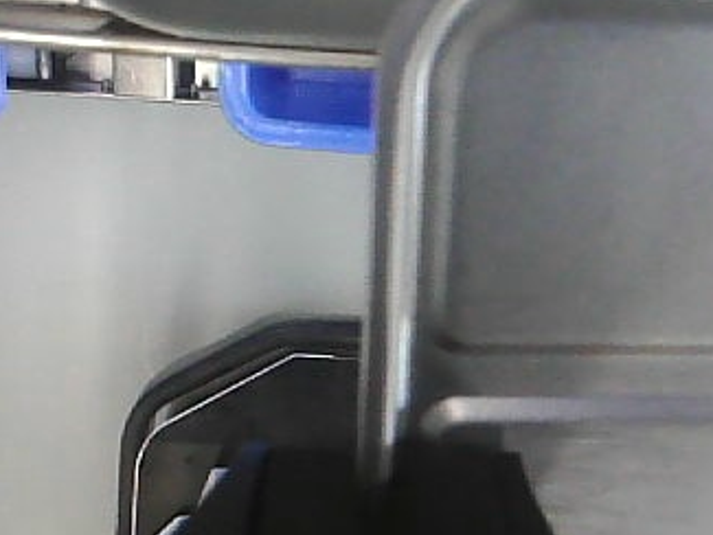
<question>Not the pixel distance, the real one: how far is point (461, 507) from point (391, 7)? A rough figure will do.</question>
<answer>10 cm</answer>
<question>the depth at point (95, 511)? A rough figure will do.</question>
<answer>102 cm</answer>
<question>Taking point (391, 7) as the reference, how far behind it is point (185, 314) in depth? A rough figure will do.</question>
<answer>82 cm</answer>
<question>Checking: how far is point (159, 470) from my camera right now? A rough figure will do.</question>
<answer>84 cm</answer>
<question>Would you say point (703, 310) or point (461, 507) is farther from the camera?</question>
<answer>Point (703, 310)</answer>
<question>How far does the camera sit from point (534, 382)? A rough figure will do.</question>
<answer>12 cm</answer>
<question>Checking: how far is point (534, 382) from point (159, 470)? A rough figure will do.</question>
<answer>75 cm</answer>
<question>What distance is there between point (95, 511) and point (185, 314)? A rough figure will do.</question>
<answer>21 cm</answer>
